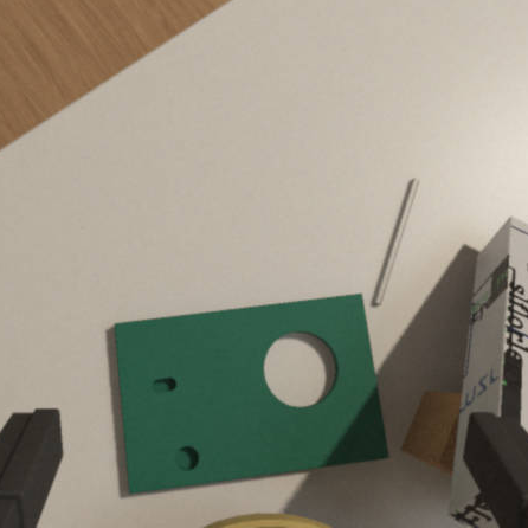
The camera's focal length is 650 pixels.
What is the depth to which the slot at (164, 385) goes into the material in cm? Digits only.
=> 0.7
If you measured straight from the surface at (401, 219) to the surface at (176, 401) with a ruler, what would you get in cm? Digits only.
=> 15.7
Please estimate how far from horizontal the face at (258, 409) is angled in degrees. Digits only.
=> 0
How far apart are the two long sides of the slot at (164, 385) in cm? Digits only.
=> 0.7
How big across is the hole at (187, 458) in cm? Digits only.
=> 1.2
